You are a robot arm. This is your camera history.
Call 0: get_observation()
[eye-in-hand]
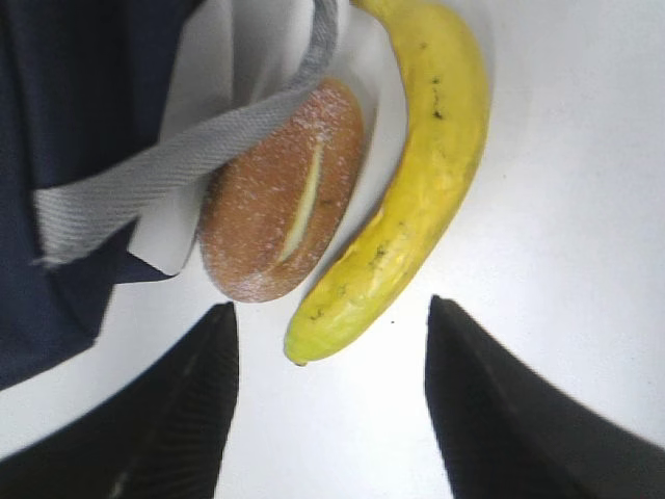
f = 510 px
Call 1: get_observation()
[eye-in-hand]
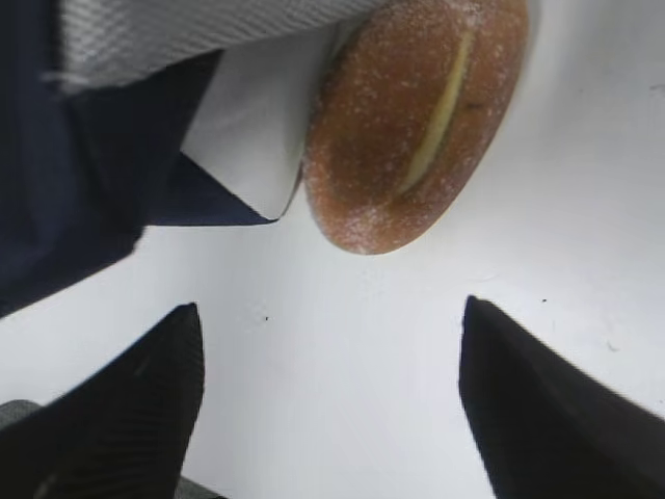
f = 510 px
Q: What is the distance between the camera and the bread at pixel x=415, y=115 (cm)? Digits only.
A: 17.2
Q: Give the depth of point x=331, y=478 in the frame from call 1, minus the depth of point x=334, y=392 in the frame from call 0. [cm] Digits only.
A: -6.6
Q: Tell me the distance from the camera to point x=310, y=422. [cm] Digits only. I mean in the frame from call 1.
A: 26.9
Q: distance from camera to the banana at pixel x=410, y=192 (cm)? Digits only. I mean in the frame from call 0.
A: 24.3
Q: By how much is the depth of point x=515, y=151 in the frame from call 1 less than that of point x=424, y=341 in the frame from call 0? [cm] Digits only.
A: 9.4
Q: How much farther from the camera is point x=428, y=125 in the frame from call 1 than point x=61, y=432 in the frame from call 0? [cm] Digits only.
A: 10.1
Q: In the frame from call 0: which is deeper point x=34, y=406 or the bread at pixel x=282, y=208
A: point x=34, y=406
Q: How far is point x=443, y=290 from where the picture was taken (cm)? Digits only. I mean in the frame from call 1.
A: 23.2
